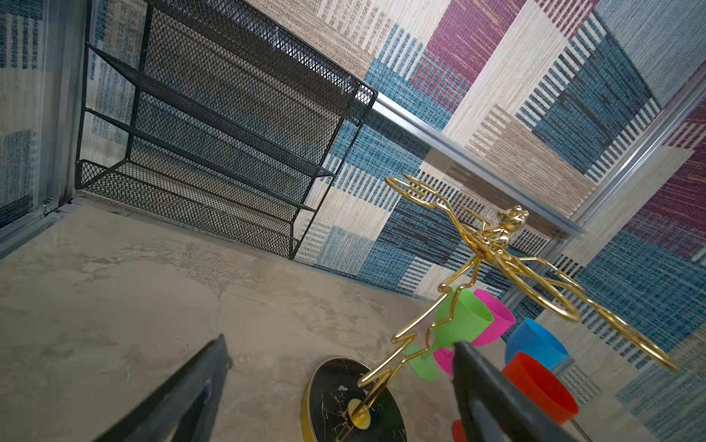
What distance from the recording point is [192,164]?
464 mm

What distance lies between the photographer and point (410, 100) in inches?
20.24

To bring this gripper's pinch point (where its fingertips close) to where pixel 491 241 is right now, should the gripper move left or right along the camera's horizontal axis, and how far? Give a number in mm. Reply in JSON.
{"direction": "right", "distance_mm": 151}

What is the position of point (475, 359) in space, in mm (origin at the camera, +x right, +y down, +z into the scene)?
(43, 43, 78)

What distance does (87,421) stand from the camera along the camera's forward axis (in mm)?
230

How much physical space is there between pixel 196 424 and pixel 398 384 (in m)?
0.449

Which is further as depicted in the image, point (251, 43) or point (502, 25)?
point (502, 25)

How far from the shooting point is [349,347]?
17.90 inches

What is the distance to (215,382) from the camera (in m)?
0.087

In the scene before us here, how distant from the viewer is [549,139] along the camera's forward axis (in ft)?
2.024

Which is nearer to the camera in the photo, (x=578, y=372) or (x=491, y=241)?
(x=491, y=241)

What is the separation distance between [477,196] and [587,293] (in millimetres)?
417

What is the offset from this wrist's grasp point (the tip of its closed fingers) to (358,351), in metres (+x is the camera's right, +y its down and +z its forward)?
(0.036, 0.188, 0.363)

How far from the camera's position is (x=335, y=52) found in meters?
0.449

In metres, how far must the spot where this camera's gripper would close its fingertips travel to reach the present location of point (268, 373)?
0.312

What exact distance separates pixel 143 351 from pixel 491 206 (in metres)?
0.788

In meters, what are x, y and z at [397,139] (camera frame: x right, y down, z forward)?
(0.130, -0.155, 0.550)

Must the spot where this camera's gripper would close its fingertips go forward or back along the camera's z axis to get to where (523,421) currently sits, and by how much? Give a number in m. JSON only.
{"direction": "back", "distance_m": 0.036}

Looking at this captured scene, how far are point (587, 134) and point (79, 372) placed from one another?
1.040 metres

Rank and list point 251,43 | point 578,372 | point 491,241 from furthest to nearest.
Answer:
point 578,372
point 251,43
point 491,241

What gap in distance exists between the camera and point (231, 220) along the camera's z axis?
1.642ft

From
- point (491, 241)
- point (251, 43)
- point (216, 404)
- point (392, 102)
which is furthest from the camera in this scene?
point (392, 102)

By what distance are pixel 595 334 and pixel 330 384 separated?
0.763 m

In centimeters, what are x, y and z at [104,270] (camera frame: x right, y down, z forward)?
(-33.4, 7.6, 35.3)

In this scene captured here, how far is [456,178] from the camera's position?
625mm

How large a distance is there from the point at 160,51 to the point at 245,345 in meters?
0.454

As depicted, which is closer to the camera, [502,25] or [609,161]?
[502,25]
